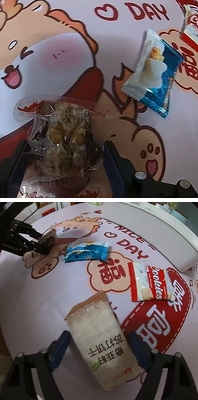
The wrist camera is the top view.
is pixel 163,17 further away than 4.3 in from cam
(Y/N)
Y
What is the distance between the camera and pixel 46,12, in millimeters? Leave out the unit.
151
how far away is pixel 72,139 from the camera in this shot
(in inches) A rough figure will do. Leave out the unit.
3
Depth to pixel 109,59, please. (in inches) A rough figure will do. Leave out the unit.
6
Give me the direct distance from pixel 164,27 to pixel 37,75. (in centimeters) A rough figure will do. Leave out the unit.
17
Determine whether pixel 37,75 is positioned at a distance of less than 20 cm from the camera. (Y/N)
Y
